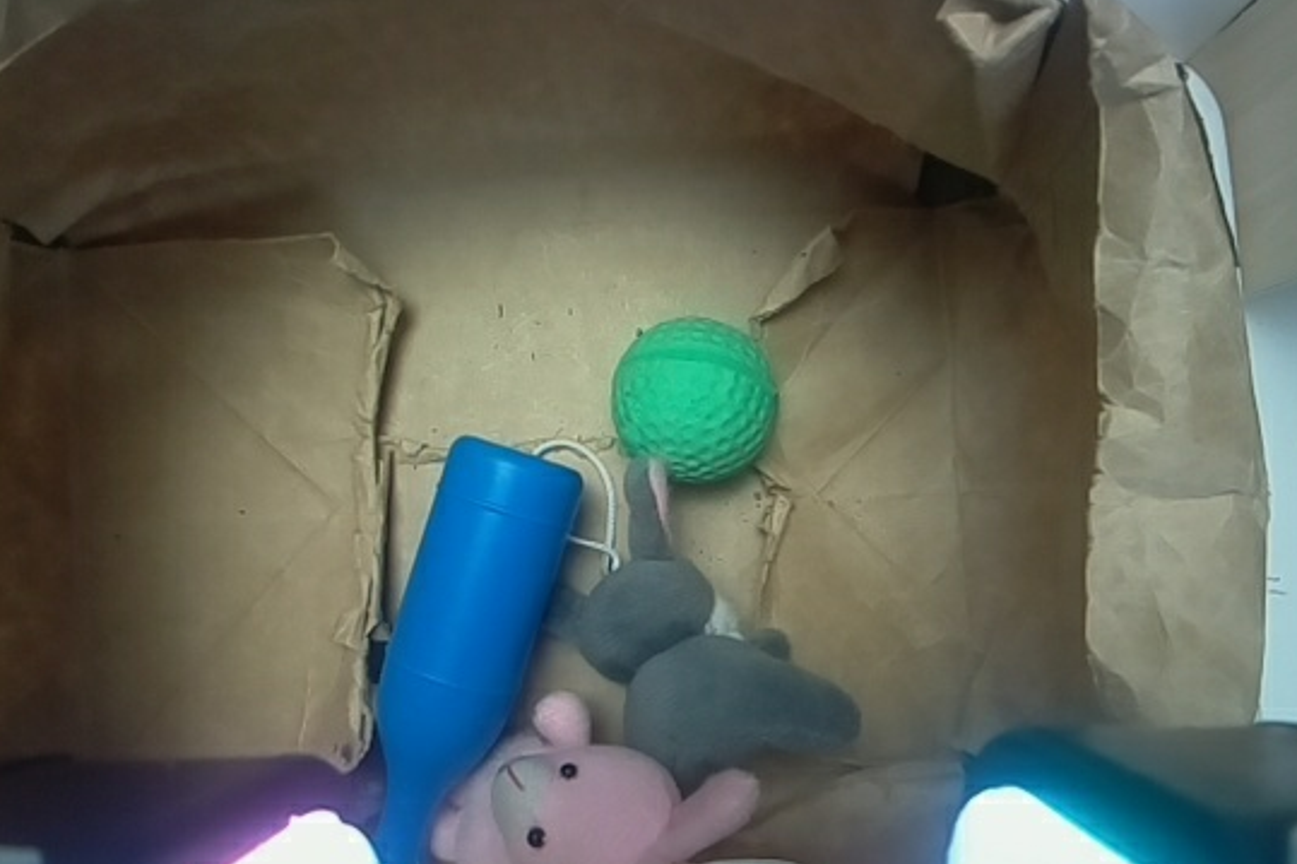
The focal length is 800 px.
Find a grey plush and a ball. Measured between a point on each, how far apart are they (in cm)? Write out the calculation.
Grey plush: at (689, 672), depth: about 18.0 cm
Ball: at (694, 403), depth: about 19.0 cm
Offset in the image plane: about 6.3 cm
Depth offset = 19.0 - 18.0 = 1.0 cm
Distance = sqrt(offset in the image plane^2 + depth offset^2) = sqrt(6.3^2 + 1.0^2) = 6.4 cm
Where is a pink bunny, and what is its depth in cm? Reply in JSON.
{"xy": [583, 838], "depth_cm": 16.6}
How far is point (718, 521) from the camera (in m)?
0.222
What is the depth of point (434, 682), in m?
0.182
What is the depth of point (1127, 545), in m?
0.110
